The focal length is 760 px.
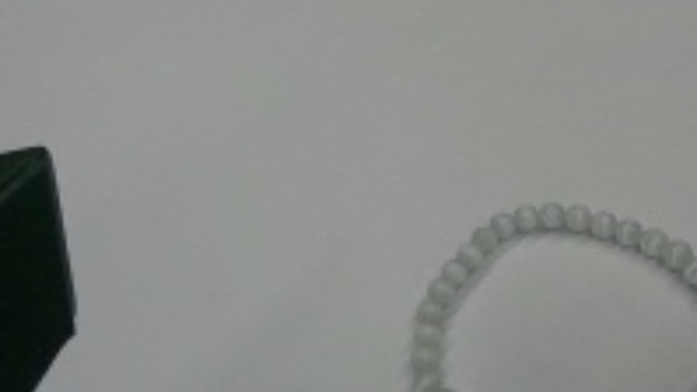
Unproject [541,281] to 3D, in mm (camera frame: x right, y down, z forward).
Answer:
(42, 19, 163)

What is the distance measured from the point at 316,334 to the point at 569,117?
88mm

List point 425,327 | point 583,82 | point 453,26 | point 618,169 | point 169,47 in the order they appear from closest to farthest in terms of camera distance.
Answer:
point 425,327 → point 618,169 → point 583,82 → point 453,26 → point 169,47

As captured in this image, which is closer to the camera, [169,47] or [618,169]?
[618,169]

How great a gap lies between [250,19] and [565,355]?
17.3cm

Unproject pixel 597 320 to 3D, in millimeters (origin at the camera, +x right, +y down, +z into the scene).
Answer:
(51, 25, 153)

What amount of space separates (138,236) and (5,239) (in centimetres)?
12.1

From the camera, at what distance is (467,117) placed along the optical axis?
207 mm

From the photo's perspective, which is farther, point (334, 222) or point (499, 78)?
point (499, 78)

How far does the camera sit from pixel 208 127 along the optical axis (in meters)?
0.231

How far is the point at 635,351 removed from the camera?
0.146 m

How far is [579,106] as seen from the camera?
20.0cm

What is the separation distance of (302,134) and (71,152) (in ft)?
0.248

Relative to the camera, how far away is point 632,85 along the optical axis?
7.92 inches

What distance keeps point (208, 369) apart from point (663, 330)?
0.095 meters

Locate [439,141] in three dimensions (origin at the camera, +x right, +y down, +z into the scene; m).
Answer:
(0.025, -0.014, 0.203)

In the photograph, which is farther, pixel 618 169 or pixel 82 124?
pixel 82 124

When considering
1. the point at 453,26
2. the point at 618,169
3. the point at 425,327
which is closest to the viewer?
the point at 425,327

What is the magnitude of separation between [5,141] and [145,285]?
0.311 feet

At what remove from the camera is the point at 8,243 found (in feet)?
0.276

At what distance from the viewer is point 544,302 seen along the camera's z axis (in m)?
0.159

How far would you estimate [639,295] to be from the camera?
0.155 meters

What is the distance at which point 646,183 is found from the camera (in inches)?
6.91
